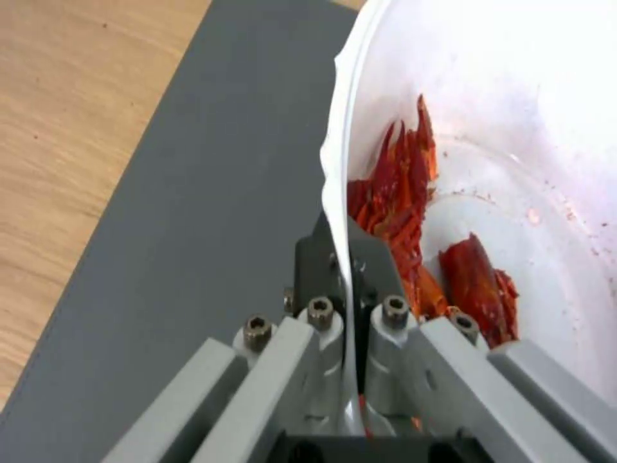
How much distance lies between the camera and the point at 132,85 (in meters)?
0.237

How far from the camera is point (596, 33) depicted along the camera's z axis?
0.173 meters

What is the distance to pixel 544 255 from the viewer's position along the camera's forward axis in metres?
0.212

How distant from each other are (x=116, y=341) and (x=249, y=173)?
0.112m

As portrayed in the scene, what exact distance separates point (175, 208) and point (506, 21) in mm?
223

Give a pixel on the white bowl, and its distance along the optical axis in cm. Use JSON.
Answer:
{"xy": [513, 96], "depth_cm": 20.8}

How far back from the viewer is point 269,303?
0.190m

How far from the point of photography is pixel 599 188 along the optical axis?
19.8 centimetres

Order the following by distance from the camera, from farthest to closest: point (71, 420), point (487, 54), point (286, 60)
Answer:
1. point (286, 60)
2. point (487, 54)
3. point (71, 420)

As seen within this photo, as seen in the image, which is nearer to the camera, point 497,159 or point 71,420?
point 71,420

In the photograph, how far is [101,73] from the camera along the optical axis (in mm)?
239

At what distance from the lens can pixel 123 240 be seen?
0.647ft

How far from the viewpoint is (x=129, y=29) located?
25.5 cm

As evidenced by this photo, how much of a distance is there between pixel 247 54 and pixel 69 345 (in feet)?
0.637

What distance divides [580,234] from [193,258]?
0.254m

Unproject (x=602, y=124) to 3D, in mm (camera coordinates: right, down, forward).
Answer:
(180, -49, 190)

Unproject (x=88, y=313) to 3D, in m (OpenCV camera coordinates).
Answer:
(-0.129, 0.036, 0.182)

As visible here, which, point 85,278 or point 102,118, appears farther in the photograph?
point 102,118
